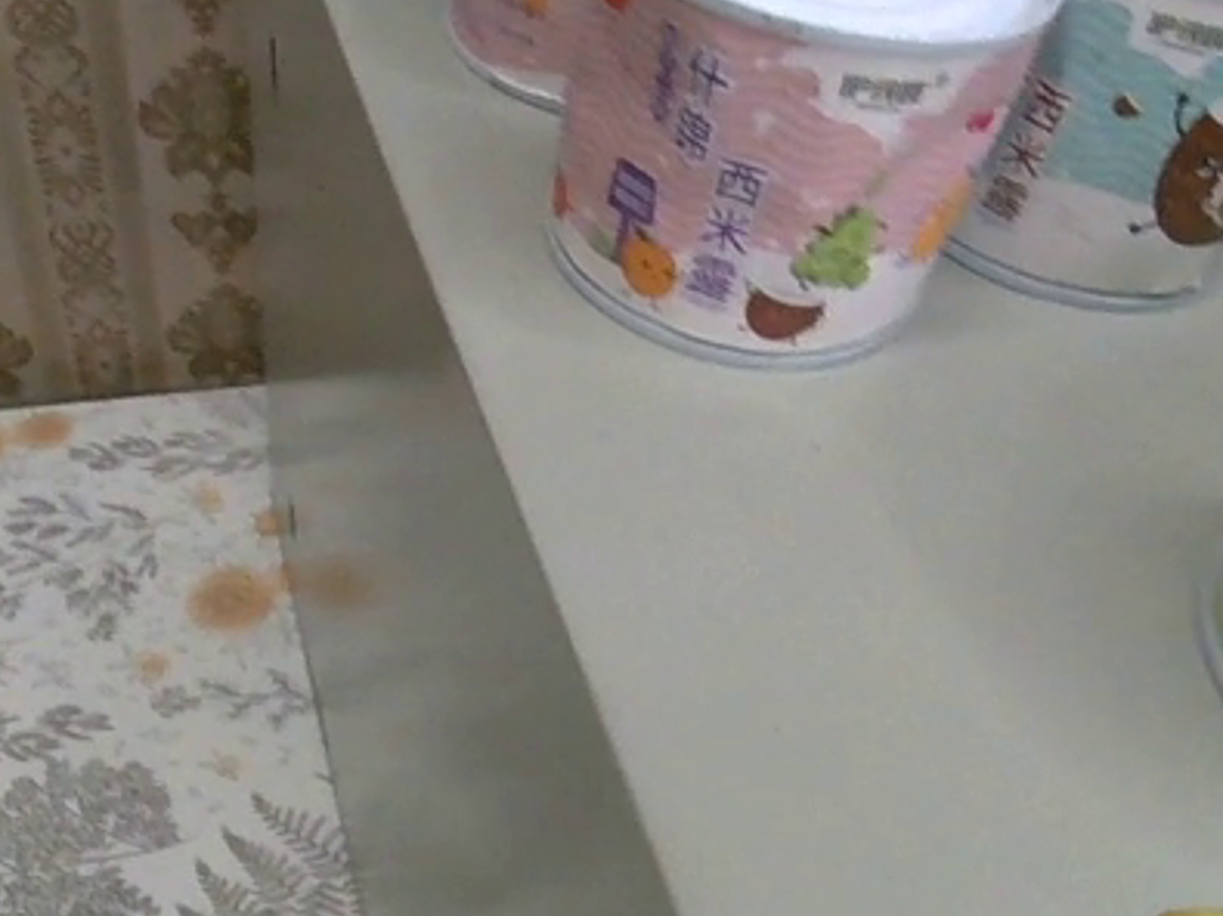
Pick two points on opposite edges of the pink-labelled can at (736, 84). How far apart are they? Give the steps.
Physical size: about 6.9 cm
Edges: (579, 40), (987, 156)
Size in pixels = sqrt((987 - 579)^2 + (156 - 40)^2) = 424 px
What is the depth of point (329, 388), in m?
0.371
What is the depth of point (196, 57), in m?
0.570
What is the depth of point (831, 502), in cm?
19.2
